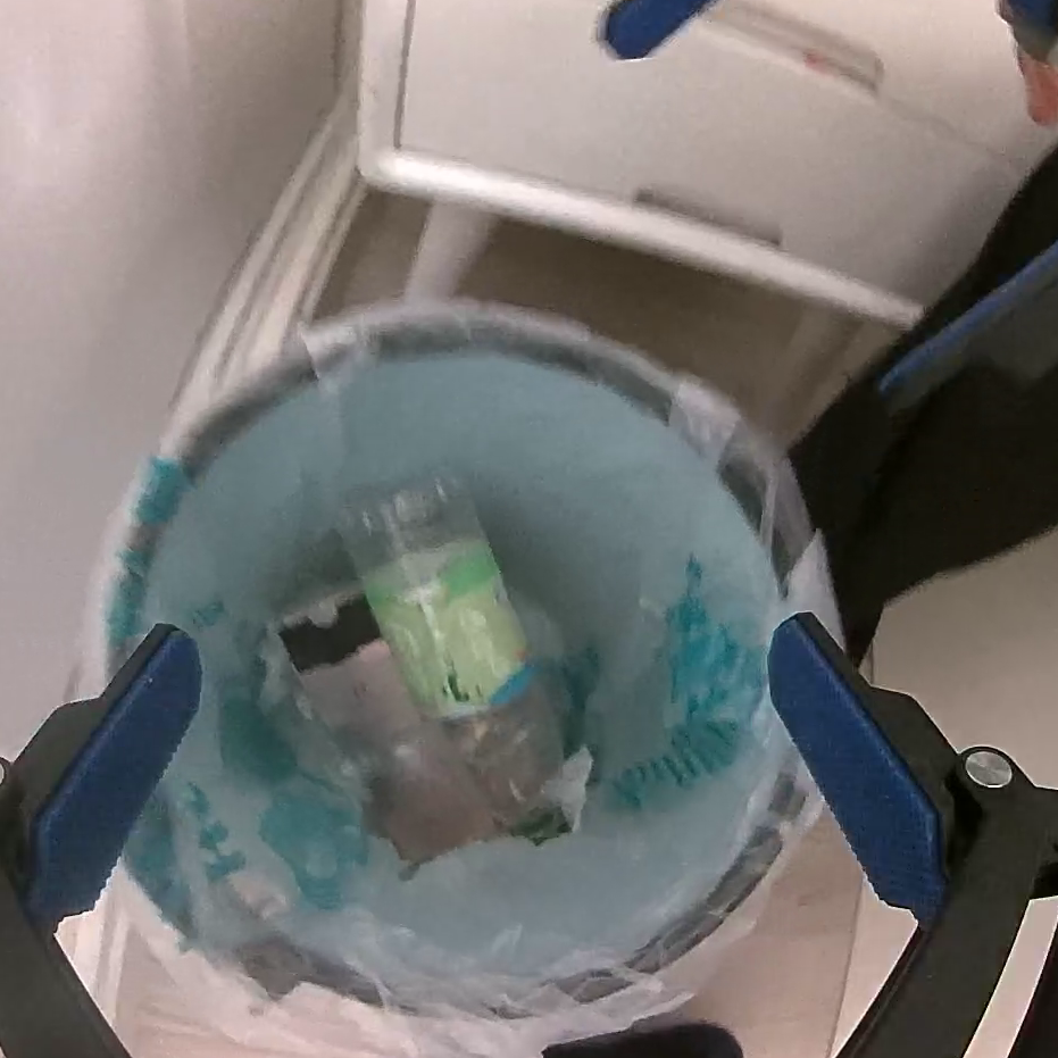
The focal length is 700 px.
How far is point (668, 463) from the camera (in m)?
0.275
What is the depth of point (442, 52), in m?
0.304
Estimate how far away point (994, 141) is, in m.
0.273
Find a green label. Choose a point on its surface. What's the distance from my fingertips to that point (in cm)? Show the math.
Where the fingertips would meet: pixel (486, 622), depth: about 13.1 cm
Green label: pixel (453, 633), depth: about 31.0 cm
Ahead = object depth - fingertip depth = 31.0 - 13.1 = 17.9 cm
Right of the fingertips: about -1.5 cm
Down from the fingertips: about 5.3 cm
Straight-line distance = sqrt(ahead^2 + right^2 + down^2) = sqrt(17.9^2 + (-1.5)^2 + 5.3^2) = 18.7 cm
